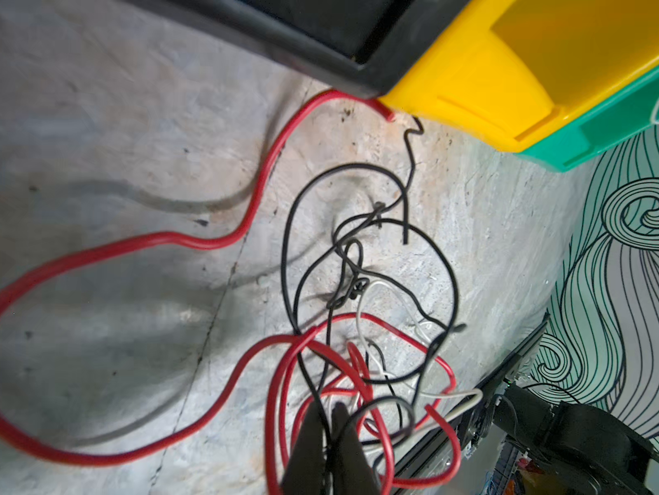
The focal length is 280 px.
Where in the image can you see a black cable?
(286, 240)

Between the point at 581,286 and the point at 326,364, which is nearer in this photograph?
the point at 326,364

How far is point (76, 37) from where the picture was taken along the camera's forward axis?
0.061 m

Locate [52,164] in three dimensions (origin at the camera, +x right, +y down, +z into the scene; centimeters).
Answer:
(-6.3, -1.8, 6.3)

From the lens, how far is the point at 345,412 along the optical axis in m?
0.085

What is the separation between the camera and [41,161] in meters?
0.062

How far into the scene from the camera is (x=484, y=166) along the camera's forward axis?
21.0cm

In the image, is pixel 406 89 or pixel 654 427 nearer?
pixel 406 89

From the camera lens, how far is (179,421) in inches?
3.92

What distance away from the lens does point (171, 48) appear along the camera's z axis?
0.235 feet

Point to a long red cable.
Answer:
[64,265]

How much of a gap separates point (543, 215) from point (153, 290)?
1.412ft

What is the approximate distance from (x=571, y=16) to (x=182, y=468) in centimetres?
24.9

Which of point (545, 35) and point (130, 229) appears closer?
point (130, 229)

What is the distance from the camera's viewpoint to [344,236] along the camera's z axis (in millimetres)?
131

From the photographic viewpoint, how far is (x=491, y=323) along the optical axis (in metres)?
0.334

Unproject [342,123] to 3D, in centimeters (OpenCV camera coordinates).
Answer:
(0.5, -4.6, 11.4)

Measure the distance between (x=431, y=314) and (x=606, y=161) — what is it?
1.891ft
